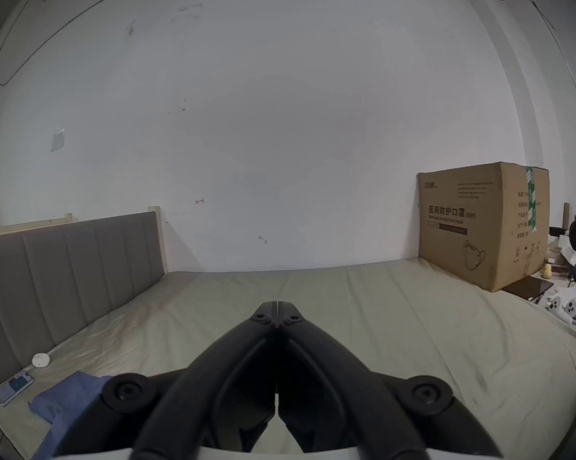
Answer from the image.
**Question:** What is the distance between pixel <371, 213> and pixel <298, 242>, measured point to point? (in centimetres) No need to be exact.
**Answer:** approximately 43 centimeters

**Question:** Depth of pixel <401, 62> from the viewer? (in centimetres) No need to be exact.
**Answer:** approximately 98 centimeters

**Question:** So is pixel <298, 242> further from the camera than 300 centimeters, would you say?
**Answer:** nope

**Question:** What depth would a depth sensor at the camera report for pixel <227, 234>? (in centimetres) No need to be exact.
**Answer:** approximately 114 centimeters

